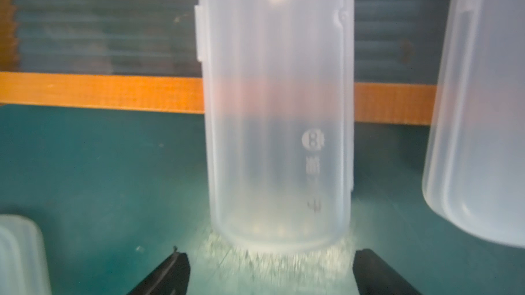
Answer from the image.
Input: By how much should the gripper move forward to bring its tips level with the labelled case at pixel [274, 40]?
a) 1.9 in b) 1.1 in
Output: a) 1.9 in
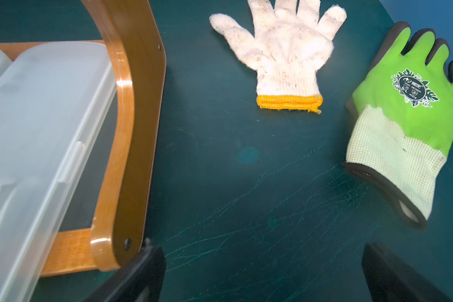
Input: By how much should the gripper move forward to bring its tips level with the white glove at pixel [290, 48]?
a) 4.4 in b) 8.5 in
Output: b) 8.5 in
